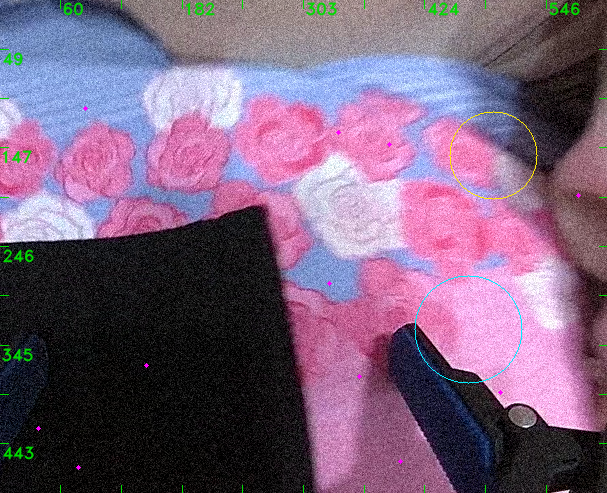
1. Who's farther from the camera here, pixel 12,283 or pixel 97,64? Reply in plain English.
Of pixel 12,283 and pixel 97,64, the more remote from the camera is pixel 97,64.
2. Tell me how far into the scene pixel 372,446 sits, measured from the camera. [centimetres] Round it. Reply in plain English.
The z-distance from the camera to pixel 372,446 is 9 centimetres.
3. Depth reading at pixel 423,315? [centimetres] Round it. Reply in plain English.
Along the camera's viewing axis, pixel 423,315 is 11 centimetres out.
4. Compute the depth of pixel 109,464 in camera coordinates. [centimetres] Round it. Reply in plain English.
Measured from the camera, pixel 109,464 is 8 centimetres away.
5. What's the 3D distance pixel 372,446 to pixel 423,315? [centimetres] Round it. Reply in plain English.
The segment joining pixel 372,446 and pixel 423,315 has a length of 4 centimetres.
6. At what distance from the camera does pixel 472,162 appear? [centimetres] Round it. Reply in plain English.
The distance from the camera to pixel 472,162 comes out to 13 centimetres.
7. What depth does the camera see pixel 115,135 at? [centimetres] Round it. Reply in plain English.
The estimated depth of pixel 115,135 from the camera is 12 centimetres.
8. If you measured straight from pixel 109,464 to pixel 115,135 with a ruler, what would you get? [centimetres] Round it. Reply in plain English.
Measured point to point, pixel 109,464 and pixel 115,135 are 10 centimetres apart.
